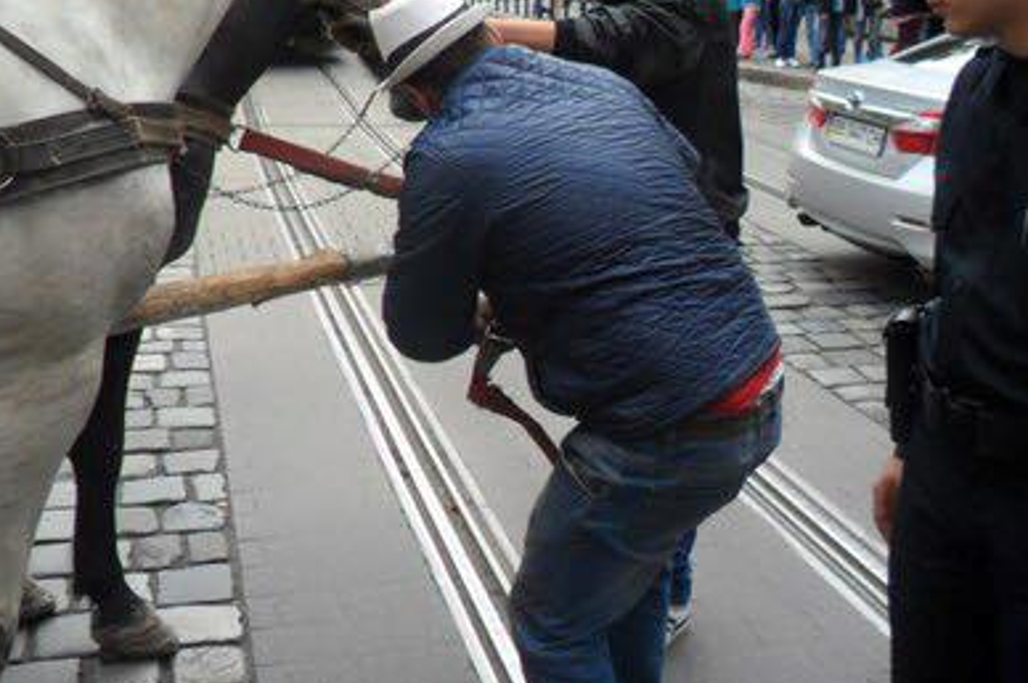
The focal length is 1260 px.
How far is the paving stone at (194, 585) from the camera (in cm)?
415.2
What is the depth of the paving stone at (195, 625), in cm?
391.3
